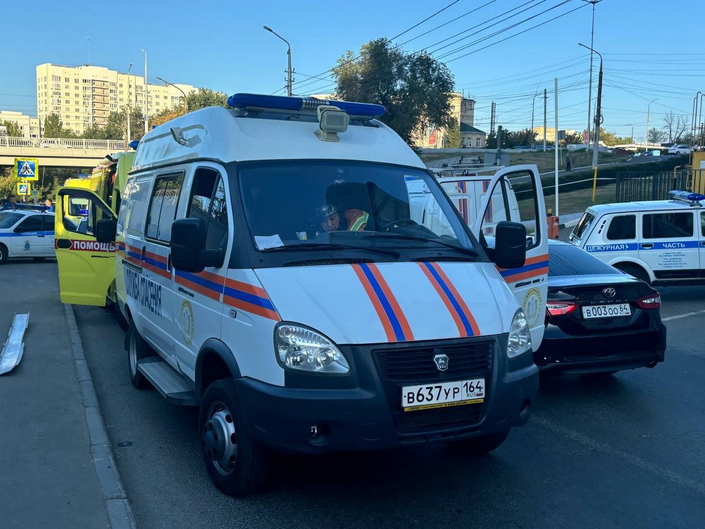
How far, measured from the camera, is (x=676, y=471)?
477 cm

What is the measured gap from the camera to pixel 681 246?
1235 centimetres

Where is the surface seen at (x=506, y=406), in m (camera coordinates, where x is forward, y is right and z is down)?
(4.01, 0.91, 0.84)

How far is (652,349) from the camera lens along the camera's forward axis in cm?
652

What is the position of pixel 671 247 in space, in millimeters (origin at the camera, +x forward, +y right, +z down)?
(12352, 5790, -315)

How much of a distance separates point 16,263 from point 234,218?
66.2 ft

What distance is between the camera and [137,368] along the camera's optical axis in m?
6.62

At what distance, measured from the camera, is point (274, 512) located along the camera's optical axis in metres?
4.06

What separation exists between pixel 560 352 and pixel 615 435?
3.24 ft

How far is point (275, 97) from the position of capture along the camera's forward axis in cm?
499

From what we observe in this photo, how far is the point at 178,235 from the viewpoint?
4.23m

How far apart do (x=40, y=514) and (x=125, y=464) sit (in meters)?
1.06

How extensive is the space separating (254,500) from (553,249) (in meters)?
4.88

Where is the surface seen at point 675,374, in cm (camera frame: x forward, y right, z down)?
(748, 356, 121)

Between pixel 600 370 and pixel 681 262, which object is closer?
pixel 600 370

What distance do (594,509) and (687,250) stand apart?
31.3 feet

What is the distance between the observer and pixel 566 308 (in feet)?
21.0

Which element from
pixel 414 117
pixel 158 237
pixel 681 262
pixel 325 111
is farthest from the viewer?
pixel 414 117

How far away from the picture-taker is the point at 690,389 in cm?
689

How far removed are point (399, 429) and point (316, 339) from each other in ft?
2.24

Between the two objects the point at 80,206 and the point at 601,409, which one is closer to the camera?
the point at 601,409

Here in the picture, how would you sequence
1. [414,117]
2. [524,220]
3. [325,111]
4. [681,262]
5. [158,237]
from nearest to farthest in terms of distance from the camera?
[325,111], [158,237], [524,220], [681,262], [414,117]

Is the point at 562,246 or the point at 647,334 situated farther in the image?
the point at 562,246
